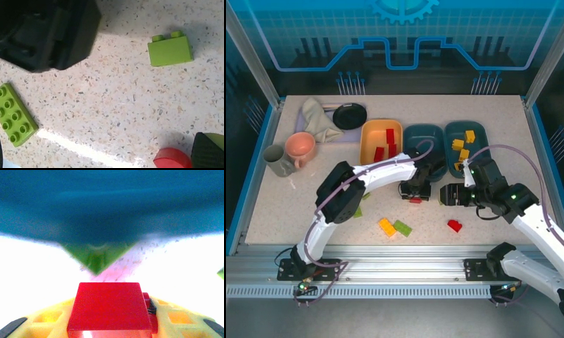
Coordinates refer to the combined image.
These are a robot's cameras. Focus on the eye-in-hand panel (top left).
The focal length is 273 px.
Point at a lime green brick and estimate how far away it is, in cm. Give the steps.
Position in the image: (169, 48)
Edge pixels: (149, 53), (189, 44)
Span in the image = √((189 − 149)² + (53 − 44)²) = 41 px
True span ≈ 3.1 cm
Distance = focal length × true span / span in the image = 273 × 3.1 / 41 = 20.6 cm
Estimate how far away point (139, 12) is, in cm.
25.8
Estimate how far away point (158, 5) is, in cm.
25.1
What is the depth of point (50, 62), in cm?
19.1
